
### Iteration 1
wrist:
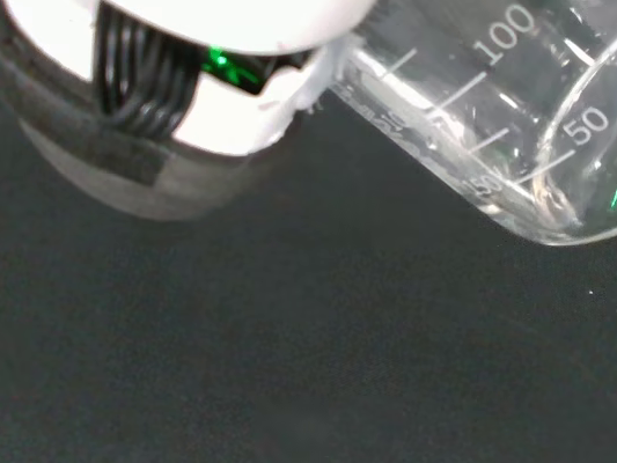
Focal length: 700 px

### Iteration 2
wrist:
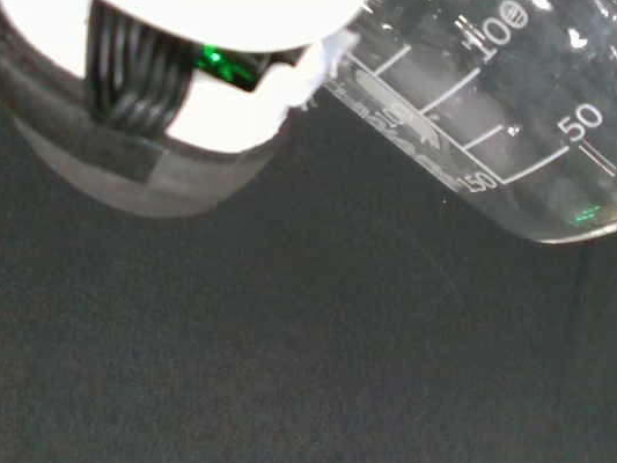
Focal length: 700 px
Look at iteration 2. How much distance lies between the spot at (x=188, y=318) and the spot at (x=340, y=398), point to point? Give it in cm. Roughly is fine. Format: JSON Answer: {"result_cm": 7}
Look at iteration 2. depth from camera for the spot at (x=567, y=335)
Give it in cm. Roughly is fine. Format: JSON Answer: {"result_cm": 33}
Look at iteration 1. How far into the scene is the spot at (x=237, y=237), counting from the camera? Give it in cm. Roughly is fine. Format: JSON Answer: {"result_cm": 25}
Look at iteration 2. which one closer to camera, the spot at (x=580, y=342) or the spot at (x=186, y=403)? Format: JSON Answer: {"result": "spot at (x=186, y=403)"}
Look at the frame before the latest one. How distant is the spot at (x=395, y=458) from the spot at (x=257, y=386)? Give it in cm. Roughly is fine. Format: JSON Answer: {"result_cm": 5}
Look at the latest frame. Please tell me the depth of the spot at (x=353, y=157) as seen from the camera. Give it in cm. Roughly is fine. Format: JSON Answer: {"result_cm": 28}
